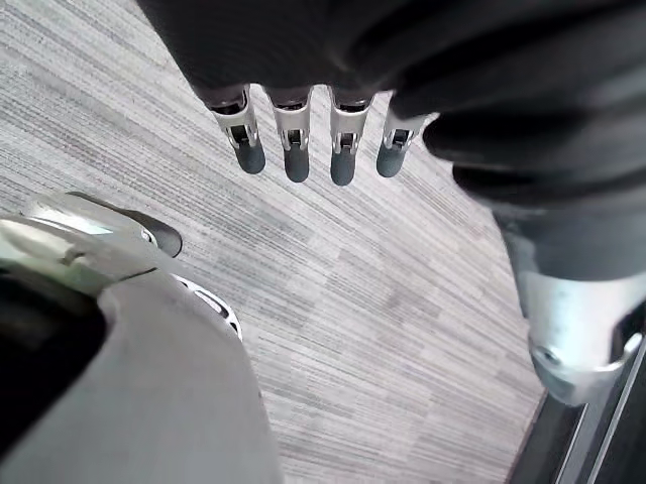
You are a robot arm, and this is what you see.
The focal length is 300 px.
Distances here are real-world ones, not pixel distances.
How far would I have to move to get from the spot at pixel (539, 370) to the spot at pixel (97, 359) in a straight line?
Roughly 0.158 m.
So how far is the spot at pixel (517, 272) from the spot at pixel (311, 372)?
Roughly 0.617 m.
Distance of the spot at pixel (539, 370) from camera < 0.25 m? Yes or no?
Yes.
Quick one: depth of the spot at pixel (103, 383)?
Roughly 0.087 m.
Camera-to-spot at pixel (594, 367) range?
Roughly 0.107 m.
